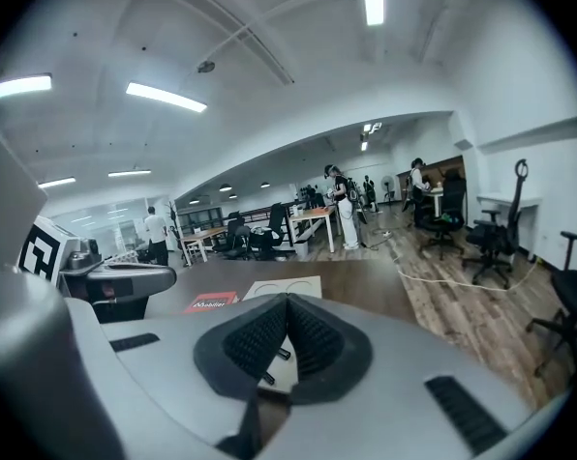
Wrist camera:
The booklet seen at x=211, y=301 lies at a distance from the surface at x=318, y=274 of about 0.40 m.
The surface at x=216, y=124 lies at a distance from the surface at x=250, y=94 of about 1.11 m.
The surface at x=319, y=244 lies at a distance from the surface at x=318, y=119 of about 2.31 m.
